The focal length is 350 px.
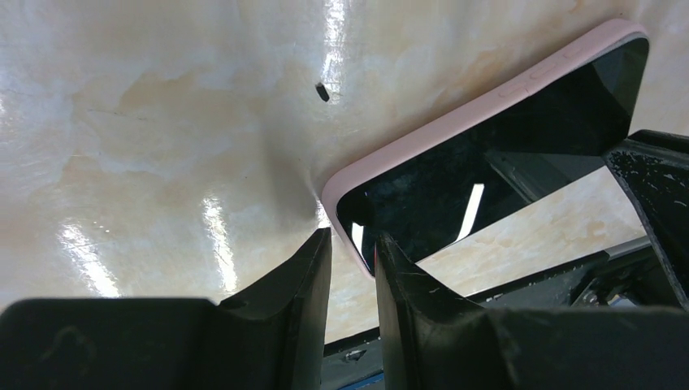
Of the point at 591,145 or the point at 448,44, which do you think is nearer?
the point at 448,44

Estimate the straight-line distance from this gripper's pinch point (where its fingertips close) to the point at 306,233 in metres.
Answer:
0.021

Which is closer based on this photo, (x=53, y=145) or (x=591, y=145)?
(x=53, y=145)

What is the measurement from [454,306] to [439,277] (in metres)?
0.169

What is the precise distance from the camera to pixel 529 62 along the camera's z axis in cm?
14.4

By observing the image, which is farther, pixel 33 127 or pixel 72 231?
pixel 72 231

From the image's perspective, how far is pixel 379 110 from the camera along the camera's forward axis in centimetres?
13.0

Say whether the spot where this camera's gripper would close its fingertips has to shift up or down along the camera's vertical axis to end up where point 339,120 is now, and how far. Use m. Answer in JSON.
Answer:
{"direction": "up", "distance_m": 0.046}

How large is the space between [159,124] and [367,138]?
7.1 centimetres

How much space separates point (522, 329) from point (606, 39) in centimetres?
15.4

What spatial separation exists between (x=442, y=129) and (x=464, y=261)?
126mm

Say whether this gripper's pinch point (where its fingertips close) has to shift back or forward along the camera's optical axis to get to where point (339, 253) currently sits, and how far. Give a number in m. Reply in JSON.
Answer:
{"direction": "forward", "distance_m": 0.026}

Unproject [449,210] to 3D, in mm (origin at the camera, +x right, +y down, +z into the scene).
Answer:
(47, 7, 164)

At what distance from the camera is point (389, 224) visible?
15.5cm

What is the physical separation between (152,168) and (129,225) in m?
0.025

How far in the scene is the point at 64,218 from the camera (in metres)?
0.110

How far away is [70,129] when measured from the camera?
3.73 inches

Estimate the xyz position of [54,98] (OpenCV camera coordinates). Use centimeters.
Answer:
(-7.6, -2.5, 8.9)

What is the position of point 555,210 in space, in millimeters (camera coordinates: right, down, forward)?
(139, 10, 237)

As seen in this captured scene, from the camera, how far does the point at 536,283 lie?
30.6 cm

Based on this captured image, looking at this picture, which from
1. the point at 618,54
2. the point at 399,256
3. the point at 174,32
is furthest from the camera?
the point at 618,54

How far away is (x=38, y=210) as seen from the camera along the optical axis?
105 millimetres

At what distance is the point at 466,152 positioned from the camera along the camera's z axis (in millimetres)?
144

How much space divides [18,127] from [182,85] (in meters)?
0.042

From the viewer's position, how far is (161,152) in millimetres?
108

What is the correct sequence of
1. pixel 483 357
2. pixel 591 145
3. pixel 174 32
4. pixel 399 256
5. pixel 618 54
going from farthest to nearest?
1. pixel 591 145
2. pixel 618 54
3. pixel 399 256
4. pixel 174 32
5. pixel 483 357

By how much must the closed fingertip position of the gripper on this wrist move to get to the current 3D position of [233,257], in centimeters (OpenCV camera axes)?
(-5.0, 0.7, 0.0)
